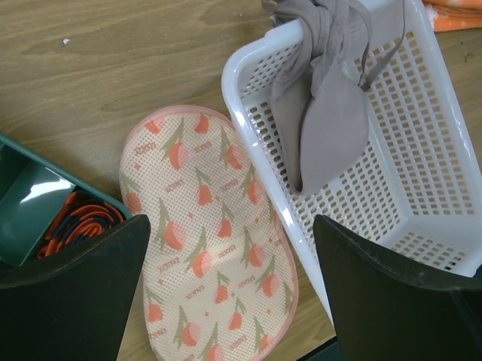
TCP to the basket near (409, 195) along tool axis (mm): 186
the basket near (409, 195) side relative to gripper (left/right): right
